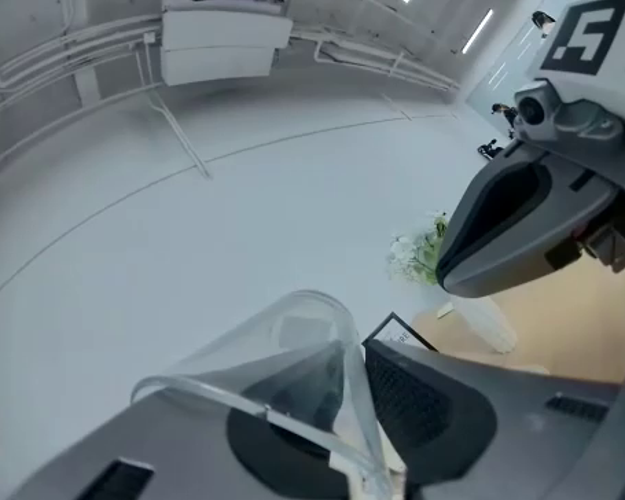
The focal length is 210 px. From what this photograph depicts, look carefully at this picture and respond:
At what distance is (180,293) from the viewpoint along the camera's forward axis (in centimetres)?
73.2

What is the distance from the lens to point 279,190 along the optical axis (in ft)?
3.496

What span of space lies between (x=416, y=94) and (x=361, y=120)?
2237 mm

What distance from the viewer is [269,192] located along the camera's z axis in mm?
1042

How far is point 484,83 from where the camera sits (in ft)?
8.980

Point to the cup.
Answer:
[275,349]

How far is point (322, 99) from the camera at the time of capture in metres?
1.662

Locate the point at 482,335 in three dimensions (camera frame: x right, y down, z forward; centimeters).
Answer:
(34.1, 18.4, 32.3)

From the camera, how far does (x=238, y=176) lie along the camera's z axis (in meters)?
1.041

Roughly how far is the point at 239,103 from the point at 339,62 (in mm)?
1025

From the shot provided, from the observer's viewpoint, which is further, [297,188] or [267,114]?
[267,114]

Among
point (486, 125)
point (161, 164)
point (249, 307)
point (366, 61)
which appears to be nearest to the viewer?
point (249, 307)

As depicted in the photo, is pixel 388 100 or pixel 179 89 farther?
pixel 388 100

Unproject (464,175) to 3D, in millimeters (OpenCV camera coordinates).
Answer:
(1651, -829, 1812)

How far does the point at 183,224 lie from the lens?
853 millimetres

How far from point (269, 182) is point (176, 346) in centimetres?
85.0

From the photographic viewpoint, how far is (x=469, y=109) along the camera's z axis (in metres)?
3.328

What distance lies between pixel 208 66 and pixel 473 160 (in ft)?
10.094
